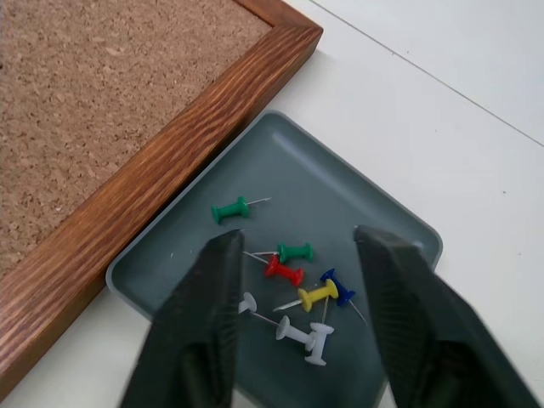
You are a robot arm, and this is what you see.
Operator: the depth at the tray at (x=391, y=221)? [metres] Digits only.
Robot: 0.150
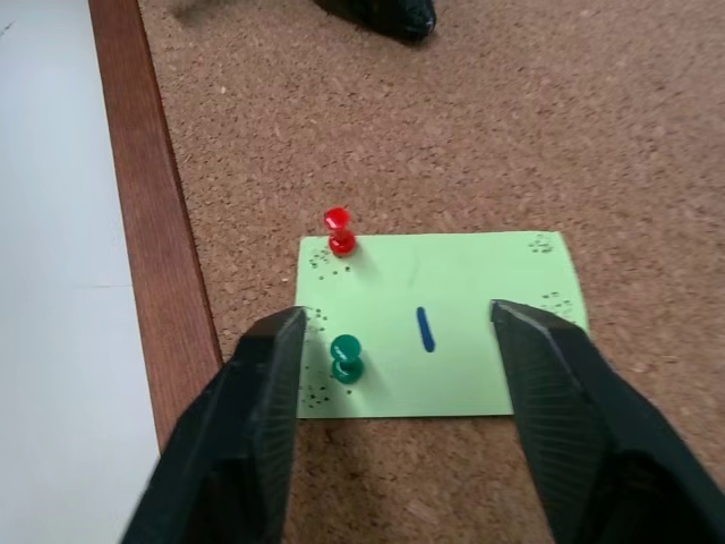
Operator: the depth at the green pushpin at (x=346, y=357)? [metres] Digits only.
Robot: 0.102
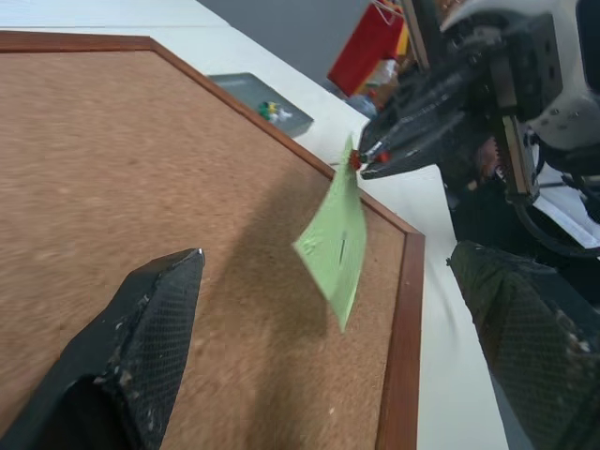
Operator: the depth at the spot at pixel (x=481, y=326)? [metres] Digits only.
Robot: 0.088
